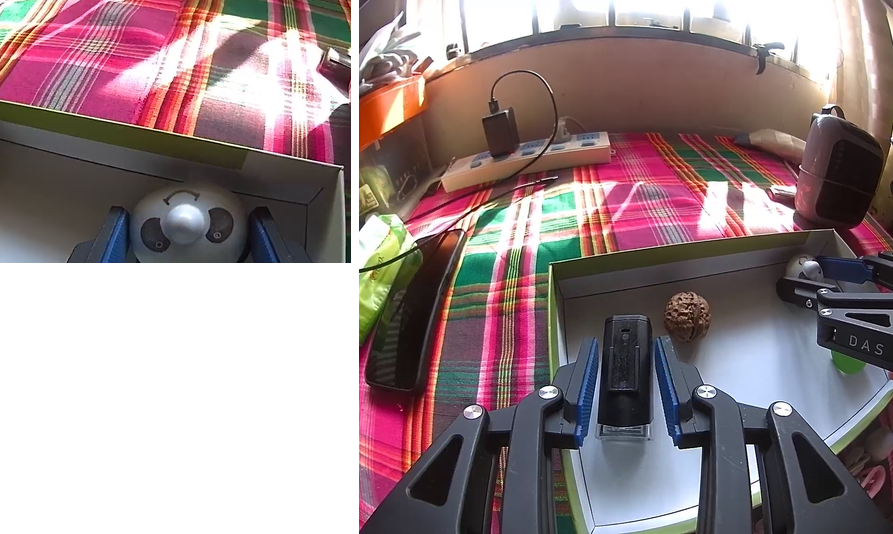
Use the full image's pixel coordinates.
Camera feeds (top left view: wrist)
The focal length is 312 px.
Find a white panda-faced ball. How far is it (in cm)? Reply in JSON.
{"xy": [189, 253], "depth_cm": 10.4}
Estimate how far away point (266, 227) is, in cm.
10.1
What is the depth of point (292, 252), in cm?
8.8
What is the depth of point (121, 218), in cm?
10.9
